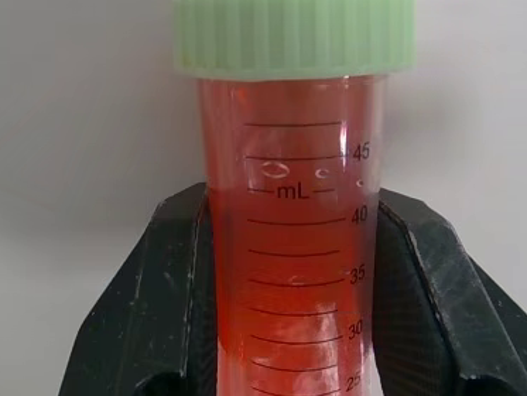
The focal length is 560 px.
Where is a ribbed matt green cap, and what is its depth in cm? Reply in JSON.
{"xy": [281, 26], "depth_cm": 7.0}
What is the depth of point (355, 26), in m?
0.070
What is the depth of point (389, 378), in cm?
8.0
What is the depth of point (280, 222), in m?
0.078
